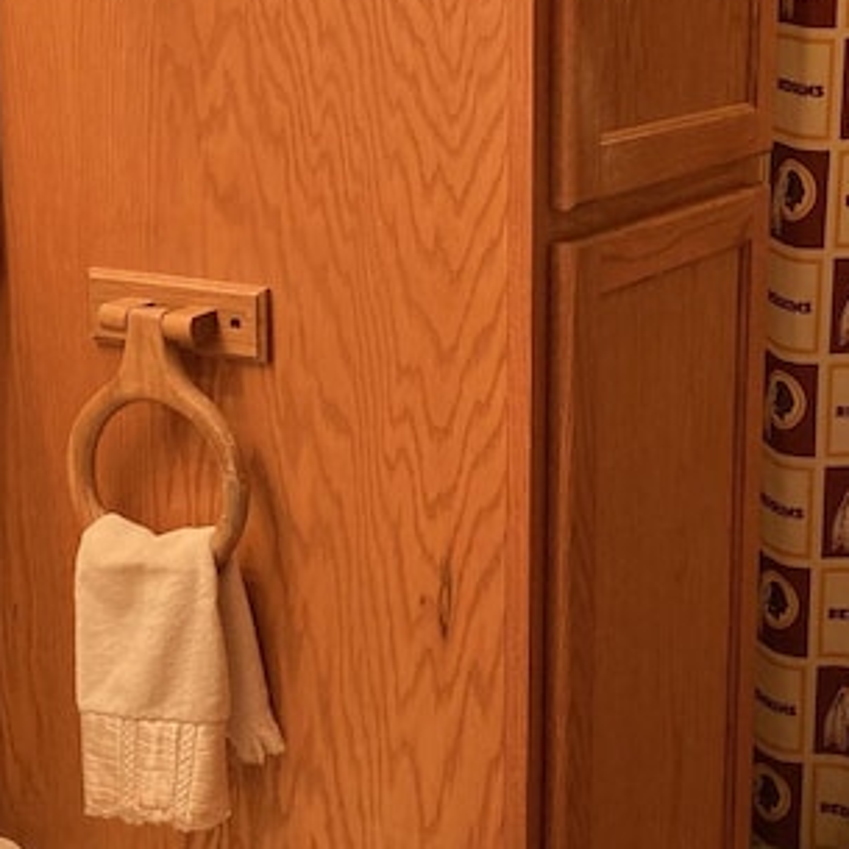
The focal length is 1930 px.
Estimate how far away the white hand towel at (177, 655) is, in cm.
149.5
